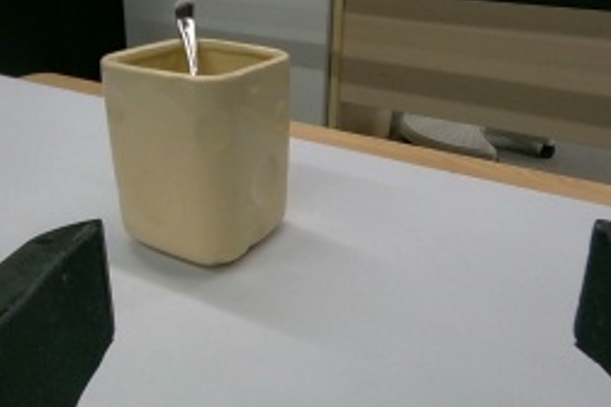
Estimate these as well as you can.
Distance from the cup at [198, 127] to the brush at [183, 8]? 10.6 cm
